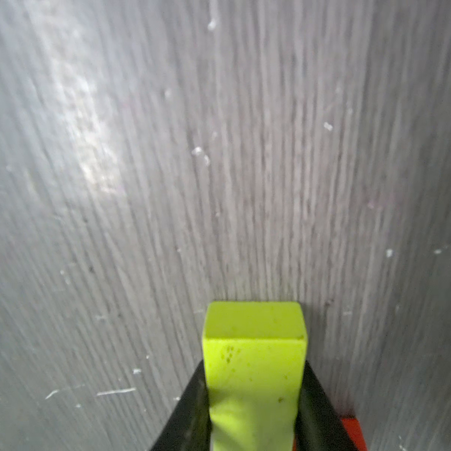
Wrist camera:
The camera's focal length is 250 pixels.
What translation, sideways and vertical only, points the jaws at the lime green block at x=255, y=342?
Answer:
0.1 cm to the left / 3.2 cm up
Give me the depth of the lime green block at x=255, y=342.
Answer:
6.8 cm
